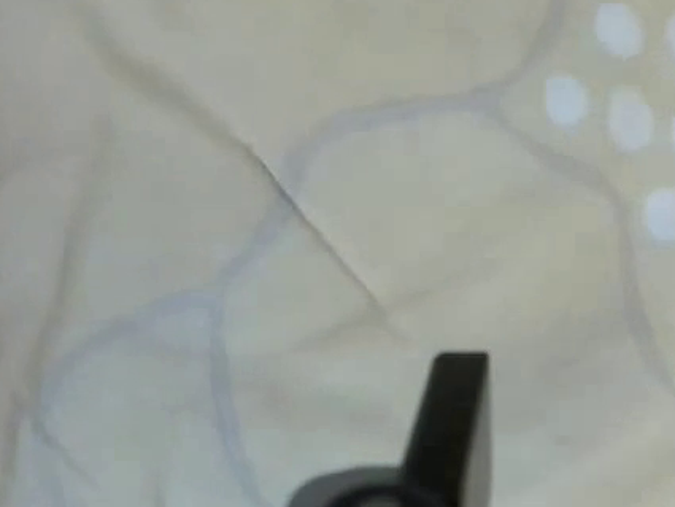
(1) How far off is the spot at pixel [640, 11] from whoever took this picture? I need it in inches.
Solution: 11.4
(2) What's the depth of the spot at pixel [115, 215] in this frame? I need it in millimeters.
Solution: 305
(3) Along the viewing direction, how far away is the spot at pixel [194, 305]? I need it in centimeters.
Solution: 30.5
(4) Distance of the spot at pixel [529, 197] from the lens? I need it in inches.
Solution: 11.7
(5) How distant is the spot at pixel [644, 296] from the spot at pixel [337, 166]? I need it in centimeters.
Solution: 8.6
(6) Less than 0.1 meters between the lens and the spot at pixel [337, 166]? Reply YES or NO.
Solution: NO.
